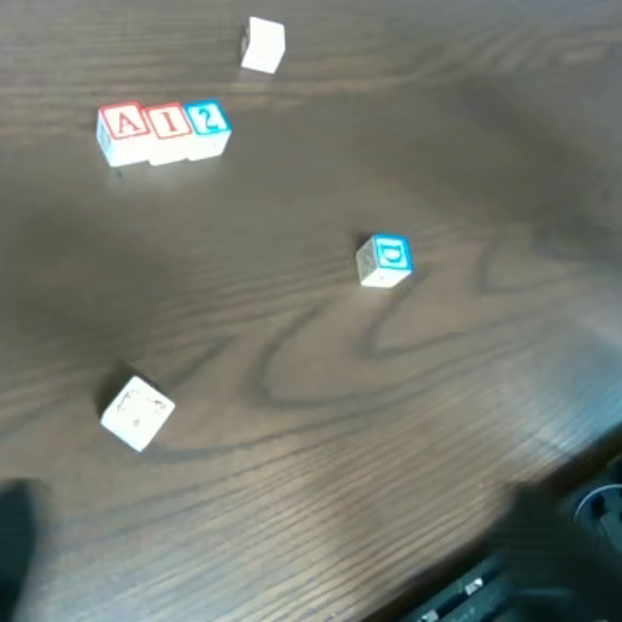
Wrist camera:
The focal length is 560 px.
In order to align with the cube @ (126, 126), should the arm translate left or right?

Left, as far as I can tell.

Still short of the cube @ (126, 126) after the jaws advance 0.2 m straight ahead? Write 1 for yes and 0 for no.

1

